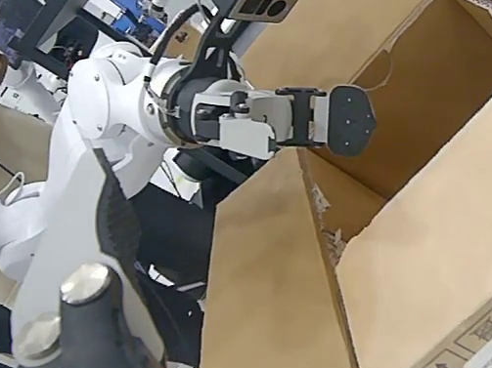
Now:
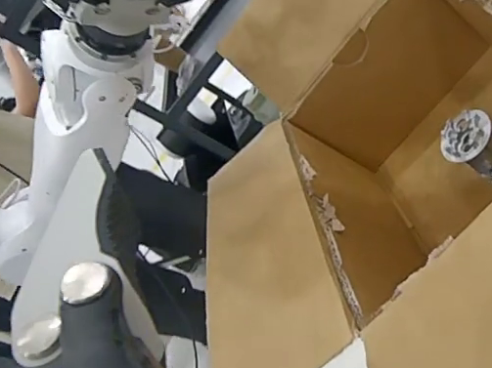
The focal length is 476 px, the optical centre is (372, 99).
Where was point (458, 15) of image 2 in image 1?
[491, 38]
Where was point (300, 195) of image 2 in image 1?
[311, 228]
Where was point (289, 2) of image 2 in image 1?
[310, 21]
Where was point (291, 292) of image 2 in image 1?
[299, 343]
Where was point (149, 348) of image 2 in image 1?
on the gripper
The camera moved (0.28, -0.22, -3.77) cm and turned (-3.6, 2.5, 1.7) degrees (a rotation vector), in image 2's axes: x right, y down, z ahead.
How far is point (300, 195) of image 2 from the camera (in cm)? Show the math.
In image 1: (311, 228)
Lens distortion: small
Without the rotation = (311, 228) rotated by (3.6, -2.5, -1.7) degrees = (294, 199)
Shift in x = 294 - 300 = -6 px, too small to triangulate
Estimated depth ≈ 42.4 cm
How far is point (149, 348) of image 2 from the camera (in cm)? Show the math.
In image 1: it moves with the camera, so can't triangulate
Estimated depth ≈ 7.5 cm
